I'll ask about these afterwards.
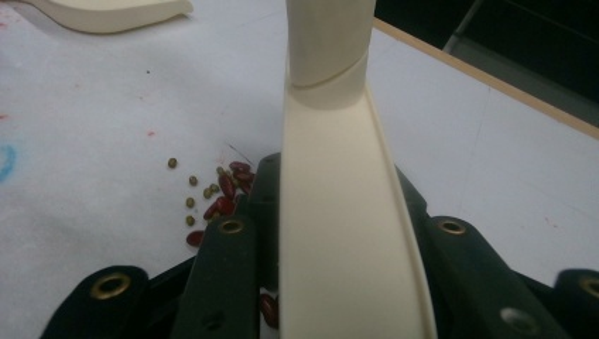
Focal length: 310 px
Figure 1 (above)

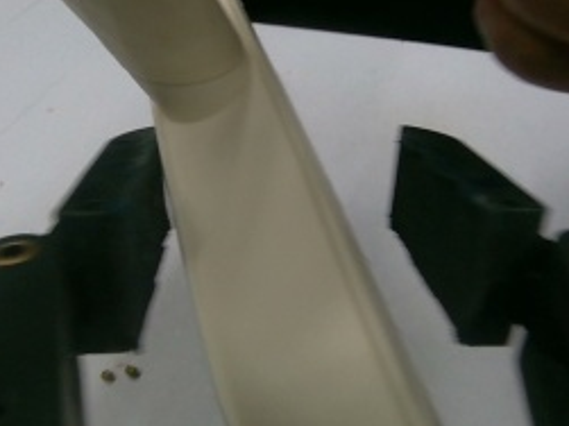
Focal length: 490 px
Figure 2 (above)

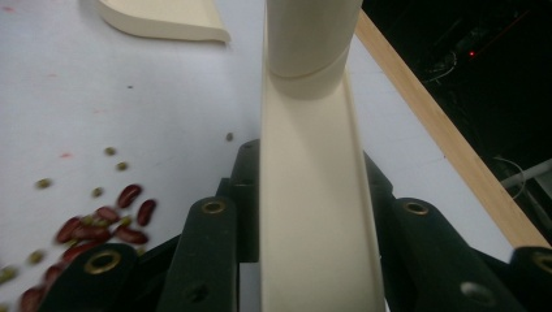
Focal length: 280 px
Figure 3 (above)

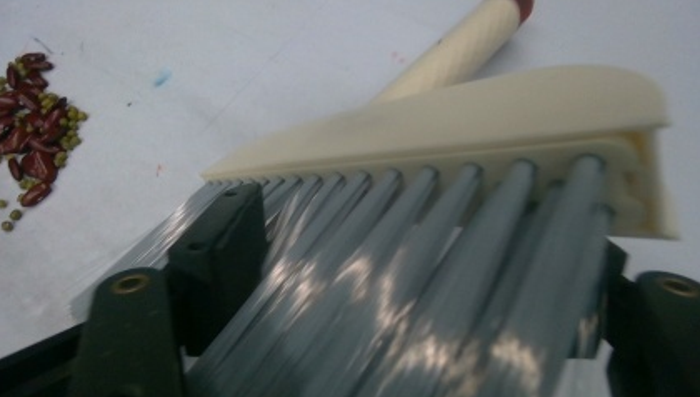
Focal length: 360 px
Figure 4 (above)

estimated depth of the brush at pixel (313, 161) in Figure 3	82 millimeters
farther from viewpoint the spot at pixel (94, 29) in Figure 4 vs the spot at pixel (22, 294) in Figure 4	the spot at pixel (94, 29) in Figure 4
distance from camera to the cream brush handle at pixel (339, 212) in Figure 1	76 millimeters
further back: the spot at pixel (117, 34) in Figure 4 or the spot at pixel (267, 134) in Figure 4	the spot at pixel (117, 34) in Figure 4
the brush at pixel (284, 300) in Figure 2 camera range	87 millimeters
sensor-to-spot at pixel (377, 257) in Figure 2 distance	241 millimeters
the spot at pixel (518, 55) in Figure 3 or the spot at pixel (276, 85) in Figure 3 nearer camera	the spot at pixel (276, 85) in Figure 3
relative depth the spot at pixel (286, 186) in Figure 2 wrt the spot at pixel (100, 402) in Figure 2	-94 millimeters
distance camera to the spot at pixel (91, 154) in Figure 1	159 millimeters
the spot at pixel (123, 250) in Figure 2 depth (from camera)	79 millimeters
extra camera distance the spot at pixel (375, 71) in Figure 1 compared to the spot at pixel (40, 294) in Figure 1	190 millimeters
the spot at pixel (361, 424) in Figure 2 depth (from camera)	76 millimeters
